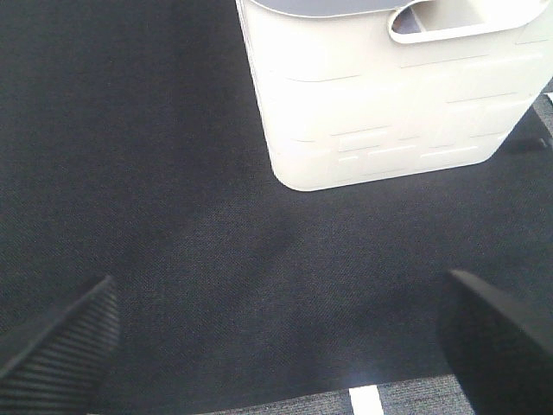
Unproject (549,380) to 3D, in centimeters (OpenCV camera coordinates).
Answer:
(4.7, 3.2, 7.5)

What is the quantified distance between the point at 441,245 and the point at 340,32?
0.21m

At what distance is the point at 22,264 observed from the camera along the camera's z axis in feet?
1.20

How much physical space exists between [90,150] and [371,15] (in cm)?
31.4

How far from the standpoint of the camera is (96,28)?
0.54 meters

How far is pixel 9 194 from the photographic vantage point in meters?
0.41

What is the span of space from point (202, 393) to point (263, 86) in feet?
0.73

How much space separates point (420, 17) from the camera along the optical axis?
1.720 ft

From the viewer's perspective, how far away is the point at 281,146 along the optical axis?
0.35m

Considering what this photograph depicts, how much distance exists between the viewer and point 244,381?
0.31 meters

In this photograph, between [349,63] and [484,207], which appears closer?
[349,63]

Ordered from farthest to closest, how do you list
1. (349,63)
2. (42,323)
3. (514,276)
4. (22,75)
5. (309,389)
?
(22,75), (514,276), (309,389), (349,63), (42,323)

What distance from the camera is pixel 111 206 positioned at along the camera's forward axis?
1.302 feet

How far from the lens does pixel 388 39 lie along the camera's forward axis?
0.25 metres

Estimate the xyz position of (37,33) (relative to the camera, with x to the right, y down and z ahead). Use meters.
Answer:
(-0.293, -0.196, 0.536)

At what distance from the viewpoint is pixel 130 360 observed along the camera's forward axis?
1.057 feet

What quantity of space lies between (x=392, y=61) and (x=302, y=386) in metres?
0.23

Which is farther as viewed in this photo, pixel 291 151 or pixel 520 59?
pixel 291 151

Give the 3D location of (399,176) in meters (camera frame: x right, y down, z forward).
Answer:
(0.117, -0.015, 0.412)

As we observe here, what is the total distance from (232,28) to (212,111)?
142 mm

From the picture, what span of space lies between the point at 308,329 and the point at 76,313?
0.865ft

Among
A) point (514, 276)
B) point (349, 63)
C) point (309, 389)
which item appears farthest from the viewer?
point (514, 276)
